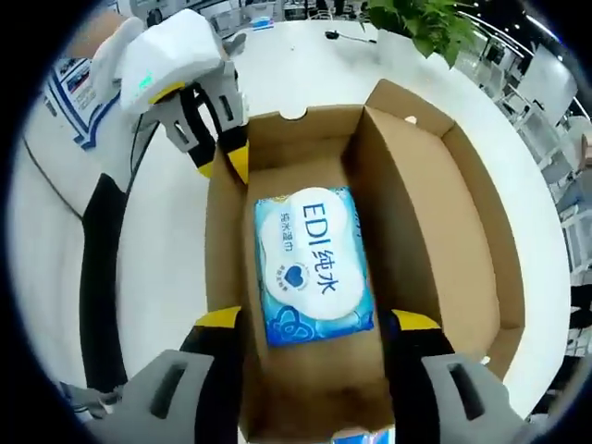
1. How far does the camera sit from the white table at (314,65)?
Roughly 38.8 centimeters
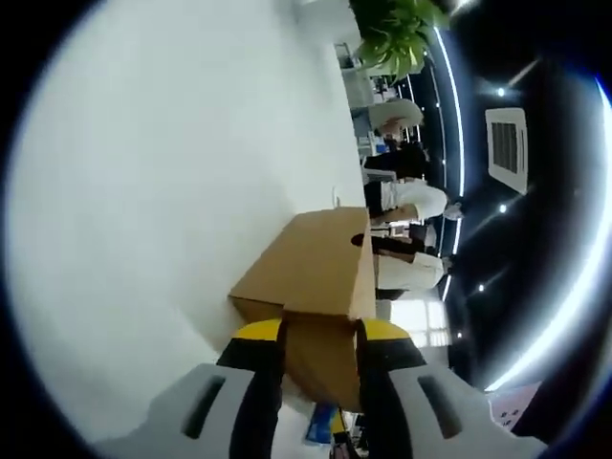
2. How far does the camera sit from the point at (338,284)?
Roughly 12.3 centimeters
